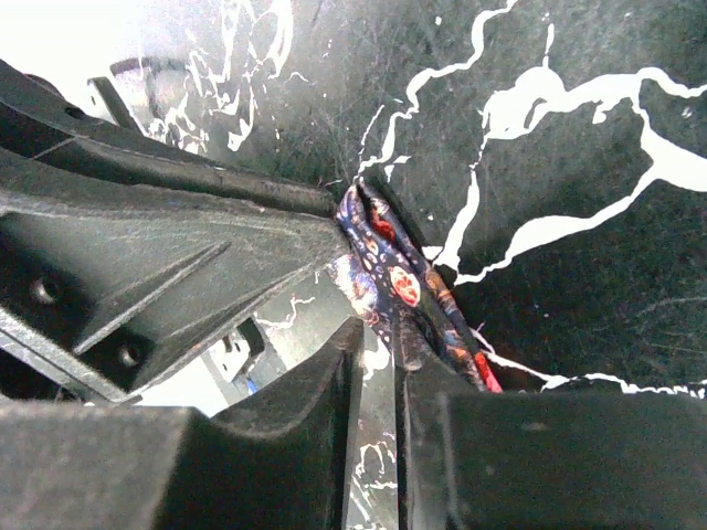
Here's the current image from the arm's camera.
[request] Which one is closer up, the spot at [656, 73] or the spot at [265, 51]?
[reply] spot at [656, 73]
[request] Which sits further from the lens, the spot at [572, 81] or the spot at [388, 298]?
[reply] spot at [388, 298]
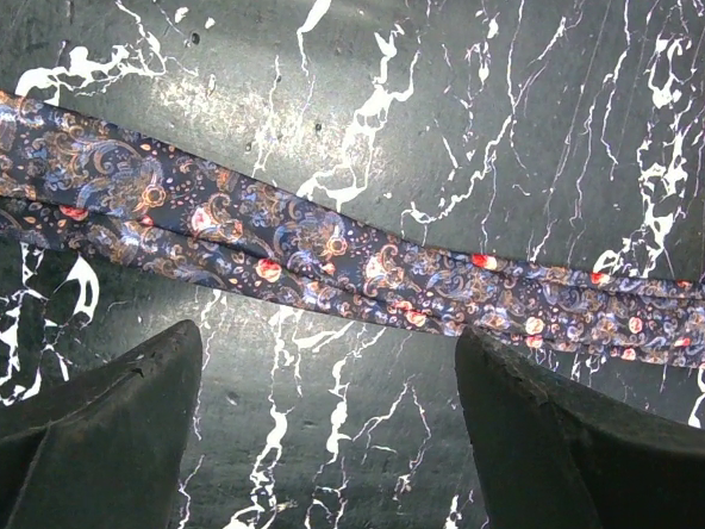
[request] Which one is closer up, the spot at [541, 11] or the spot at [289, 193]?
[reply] spot at [289, 193]
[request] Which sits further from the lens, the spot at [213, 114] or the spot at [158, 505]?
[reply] spot at [213, 114]
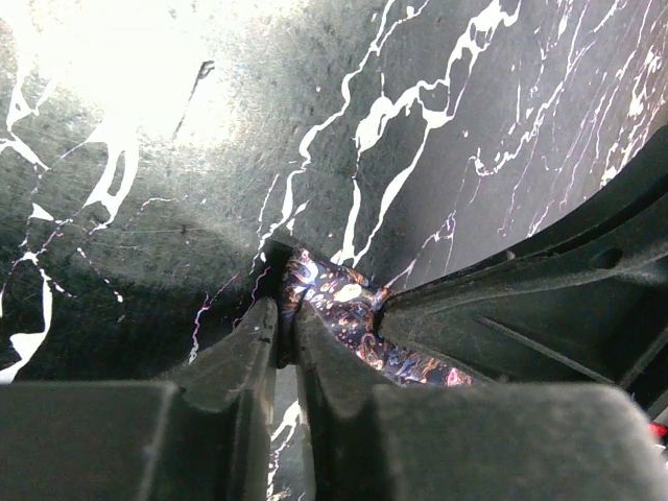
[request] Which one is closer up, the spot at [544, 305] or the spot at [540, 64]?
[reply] spot at [544, 305]
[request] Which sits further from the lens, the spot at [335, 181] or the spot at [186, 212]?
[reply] spot at [335, 181]
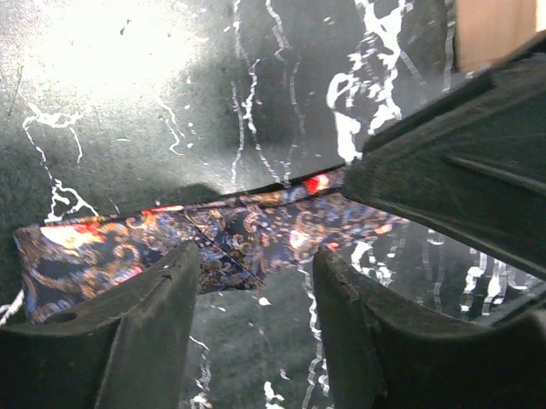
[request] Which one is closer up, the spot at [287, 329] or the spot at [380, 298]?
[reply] spot at [380, 298]
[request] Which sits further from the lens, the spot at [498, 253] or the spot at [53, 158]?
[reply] spot at [53, 158]
